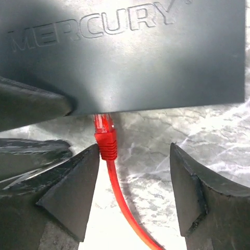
### I want to know how far the surface at 204,98 is from the camera. Tell me briefly.
110 millimetres or so.

### What depth would a depth sensor at the camera report for the switch at 126,57? Tell me briefly.
Somewhere near 114 millimetres.

### What's the distance to the surface at 125,206 from the camera position? Tell me briefly.
It's roughly 167 millimetres from the lens.

### Distance from camera: which is greater, the surface at 113,77 or the red plug at 103,130? Tell me briefly.
The farther one is the red plug at 103,130.

### Tell me how far into the scene the surface at 2,154 sits, measured from the camera. Tell me briefly.
Around 90 millimetres.

### Report the depth value at the surface at 89,155. Tell me briefly.
It's about 125 millimetres away.

### Give me the depth of the surface at 27,38. Tell me briefly.
Roughly 127 millimetres.

